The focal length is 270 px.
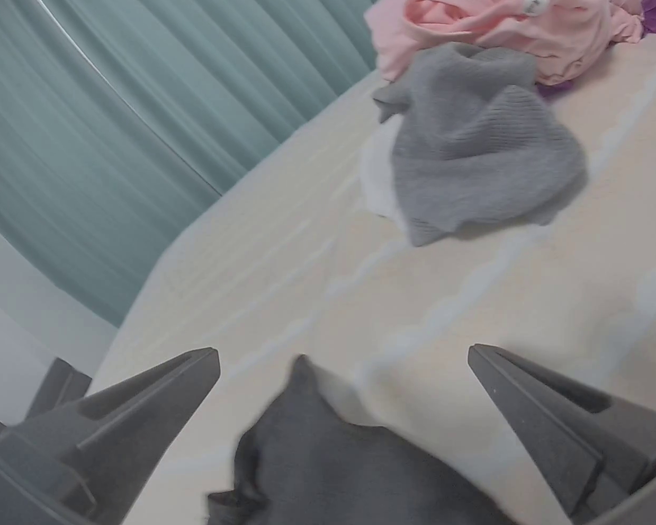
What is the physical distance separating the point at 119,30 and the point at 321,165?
4.360 feet

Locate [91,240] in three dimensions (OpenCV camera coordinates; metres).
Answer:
(-1.582, -0.087, 1.502)

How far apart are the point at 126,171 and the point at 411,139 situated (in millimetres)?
1633

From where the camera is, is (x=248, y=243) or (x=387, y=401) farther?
(x=248, y=243)

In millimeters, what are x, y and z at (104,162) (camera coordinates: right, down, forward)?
(-1255, -501, 1199)

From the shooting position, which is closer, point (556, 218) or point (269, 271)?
point (556, 218)

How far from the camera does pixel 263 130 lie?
1194 millimetres

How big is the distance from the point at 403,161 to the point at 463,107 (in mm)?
62

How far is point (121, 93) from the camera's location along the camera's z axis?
97.7 centimetres

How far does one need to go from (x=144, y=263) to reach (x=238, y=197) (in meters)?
1.31

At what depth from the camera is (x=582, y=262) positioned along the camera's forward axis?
0.11 metres

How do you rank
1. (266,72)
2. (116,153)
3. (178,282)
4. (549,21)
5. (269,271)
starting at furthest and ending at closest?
(116,153), (266,72), (178,282), (269,271), (549,21)

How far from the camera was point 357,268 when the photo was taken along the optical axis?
22.9 cm

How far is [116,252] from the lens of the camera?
158.1 centimetres

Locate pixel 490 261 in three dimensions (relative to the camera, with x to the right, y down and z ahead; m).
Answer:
(0.097, 0.002, 0.149)

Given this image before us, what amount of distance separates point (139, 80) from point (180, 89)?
22.3 cm

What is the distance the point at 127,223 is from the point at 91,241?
1.250 ft

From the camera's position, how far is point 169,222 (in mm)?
1478

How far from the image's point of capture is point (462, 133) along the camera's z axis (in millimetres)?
145

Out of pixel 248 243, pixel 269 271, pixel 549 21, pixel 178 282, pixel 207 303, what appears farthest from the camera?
pixel 178 282

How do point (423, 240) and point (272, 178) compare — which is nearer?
point (423, 240)

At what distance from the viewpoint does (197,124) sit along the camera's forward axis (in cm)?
113.4

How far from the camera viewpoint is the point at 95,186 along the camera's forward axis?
50.27 inches
